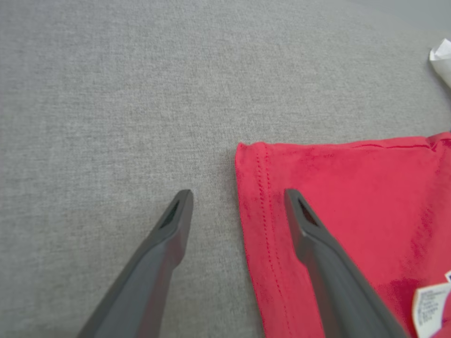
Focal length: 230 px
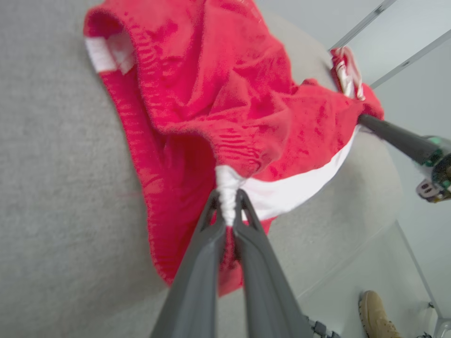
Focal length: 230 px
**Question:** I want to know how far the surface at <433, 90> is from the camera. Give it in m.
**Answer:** 0.890 meters or so.

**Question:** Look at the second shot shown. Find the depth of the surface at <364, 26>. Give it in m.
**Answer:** Somewhere near 1.064 meters.

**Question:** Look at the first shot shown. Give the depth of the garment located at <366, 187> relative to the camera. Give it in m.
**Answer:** Approximately 0.151 meters.

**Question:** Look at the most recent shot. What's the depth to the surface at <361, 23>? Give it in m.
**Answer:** It's about 1.046 meters away.

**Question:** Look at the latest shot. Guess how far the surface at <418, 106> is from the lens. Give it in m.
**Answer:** Around 0.928 meters.

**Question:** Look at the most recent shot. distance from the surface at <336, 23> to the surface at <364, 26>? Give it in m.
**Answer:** 0.190 meters

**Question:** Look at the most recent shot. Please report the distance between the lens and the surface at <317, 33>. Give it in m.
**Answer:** 1.004 meters.

